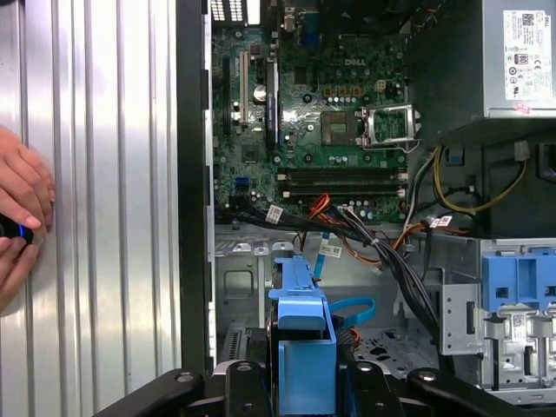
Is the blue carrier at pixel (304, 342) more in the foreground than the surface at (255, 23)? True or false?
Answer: True.
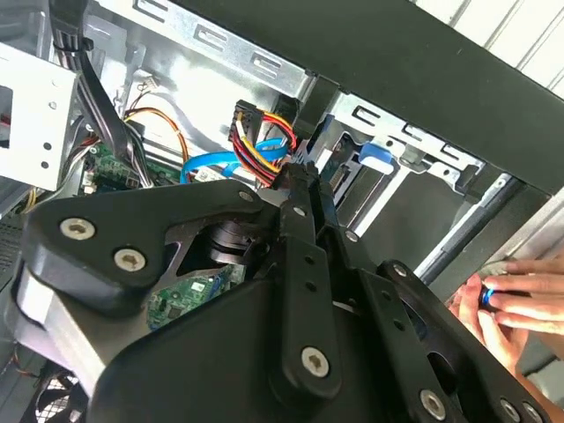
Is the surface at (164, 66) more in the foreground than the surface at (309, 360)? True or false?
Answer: False.
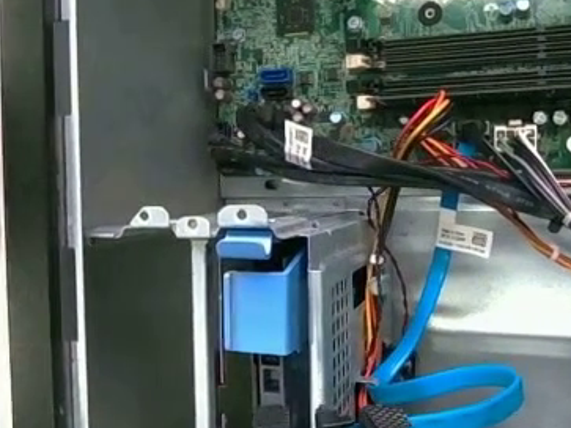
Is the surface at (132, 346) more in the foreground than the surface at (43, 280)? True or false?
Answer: False.
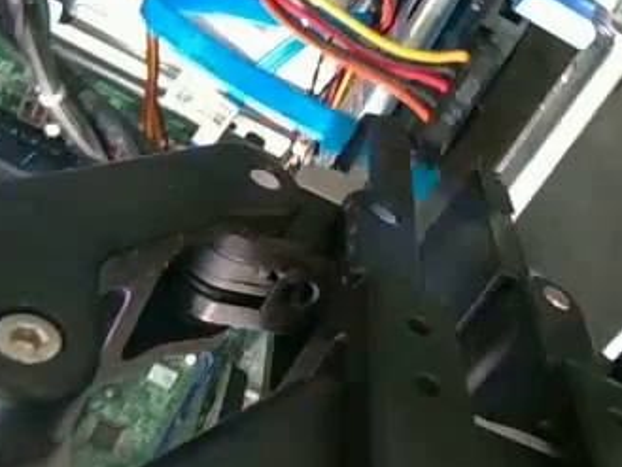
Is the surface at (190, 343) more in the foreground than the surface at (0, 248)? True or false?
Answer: False.
